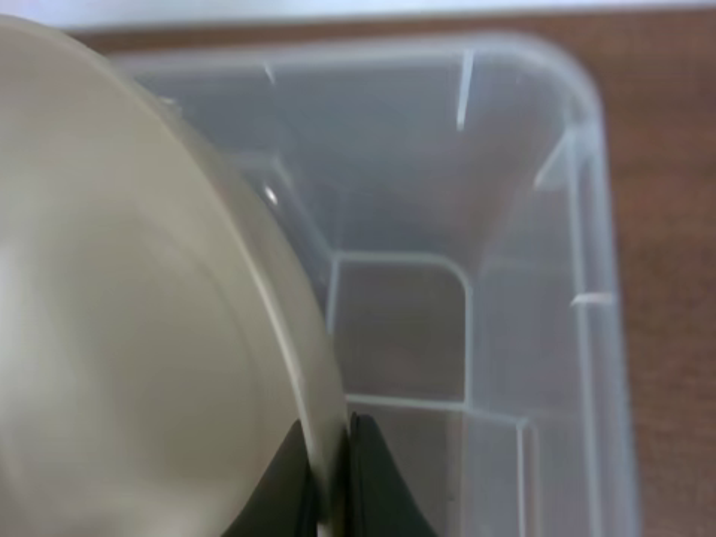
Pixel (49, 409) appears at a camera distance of 0.136 m.
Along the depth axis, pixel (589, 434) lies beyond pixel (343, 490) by 0.145 m.
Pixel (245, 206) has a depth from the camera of 0.091 m.
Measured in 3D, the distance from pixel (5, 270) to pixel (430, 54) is 0.139 m.
